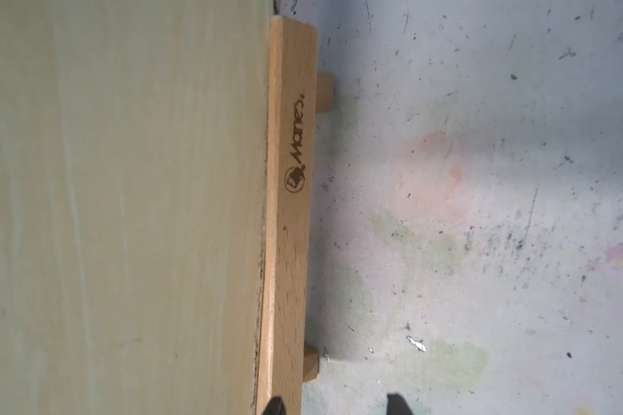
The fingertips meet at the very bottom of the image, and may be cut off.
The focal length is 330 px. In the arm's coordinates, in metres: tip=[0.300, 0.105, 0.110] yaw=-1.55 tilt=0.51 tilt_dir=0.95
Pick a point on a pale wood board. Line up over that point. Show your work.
Pale wood board: pixel (291, 103)
Spot straight below the gripper: (404, 288)
Offset right in the image ≈ -0.040 m
Offset up in the image ≈ 0.087 m
Image right, in the arm's axes = (cos(yaw), sin(yaw)) = (cos(-1.55), sin(-1.55)) = (0.021, -1.000)
Image up, in the arm's axes = (-sin(yaw), cos(yaw)) = (1.000, 0.021)
Move = offset right × image right + offset up × image up = -0.040 × (0.021, -1.000) + 0.087 × (1.000, 0.021) = (0.086, 0.042) m
Goal = tip + move = (0.300, 0.105) + (0.086, 0.042) = (0.386, 0.147) m
Distance to move = √(0.086² + 0.042²) = 0.096 m
Lined up already (within 0.02 m)? 0.096 ≥ 0.02, so no
